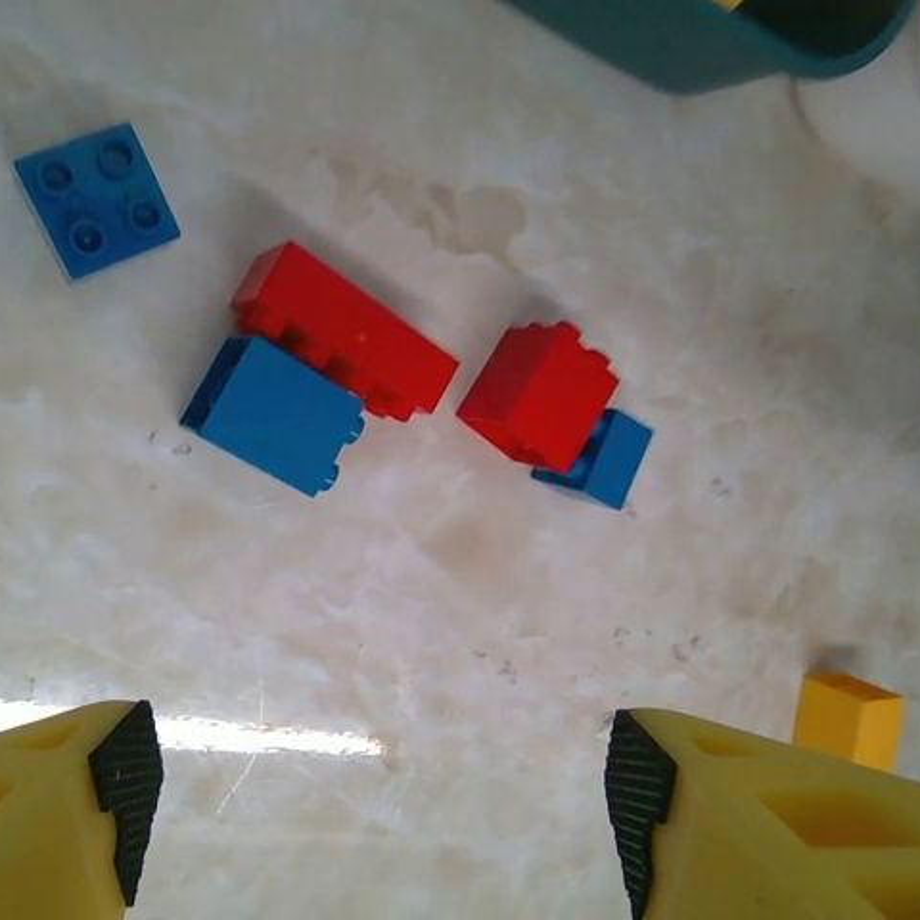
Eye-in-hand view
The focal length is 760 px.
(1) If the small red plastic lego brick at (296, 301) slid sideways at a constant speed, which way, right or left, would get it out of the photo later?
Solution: Right.
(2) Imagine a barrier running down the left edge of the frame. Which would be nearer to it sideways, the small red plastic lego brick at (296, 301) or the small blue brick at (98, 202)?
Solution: The small blue brick.
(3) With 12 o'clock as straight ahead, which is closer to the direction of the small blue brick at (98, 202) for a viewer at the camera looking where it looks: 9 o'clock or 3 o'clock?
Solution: 9 o'clock.
